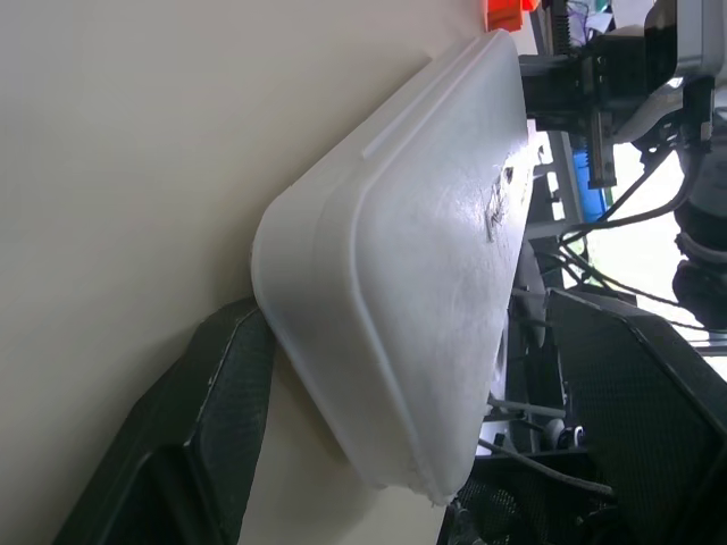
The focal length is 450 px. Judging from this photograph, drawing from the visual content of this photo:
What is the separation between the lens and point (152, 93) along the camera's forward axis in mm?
82

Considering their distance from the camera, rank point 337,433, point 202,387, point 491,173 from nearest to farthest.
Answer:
1. point 202,387
2. point 337,433
3. point 491,173

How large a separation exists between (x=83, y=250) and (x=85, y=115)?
22 mm

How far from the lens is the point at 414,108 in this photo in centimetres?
11.5

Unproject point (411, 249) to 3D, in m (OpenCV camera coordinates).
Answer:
(0.009, -0.005, 0.085)

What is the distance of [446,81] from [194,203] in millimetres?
89

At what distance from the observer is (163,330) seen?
0.265 ft

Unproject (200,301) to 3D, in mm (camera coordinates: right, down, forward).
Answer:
(-32, 5, 88)

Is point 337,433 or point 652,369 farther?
point 337,433

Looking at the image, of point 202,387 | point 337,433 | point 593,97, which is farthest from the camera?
point 593,97

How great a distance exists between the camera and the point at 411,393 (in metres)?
0.08

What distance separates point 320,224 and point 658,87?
0.25 metres

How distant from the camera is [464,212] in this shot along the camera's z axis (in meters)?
0.12

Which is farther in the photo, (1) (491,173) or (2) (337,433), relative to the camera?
(1) (491,173)

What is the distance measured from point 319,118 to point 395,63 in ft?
0.21

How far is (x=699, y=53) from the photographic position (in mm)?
212

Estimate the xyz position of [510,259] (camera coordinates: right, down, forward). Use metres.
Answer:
(0.052, -0.005, 0.159)

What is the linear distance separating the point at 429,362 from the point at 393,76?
122 millimetres

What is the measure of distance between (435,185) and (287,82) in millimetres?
48

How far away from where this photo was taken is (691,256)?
0.36 metres

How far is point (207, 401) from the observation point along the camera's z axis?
6.2cm

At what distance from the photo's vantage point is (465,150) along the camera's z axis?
0.12 meters

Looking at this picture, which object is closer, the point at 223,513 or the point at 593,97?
the point at 223,513
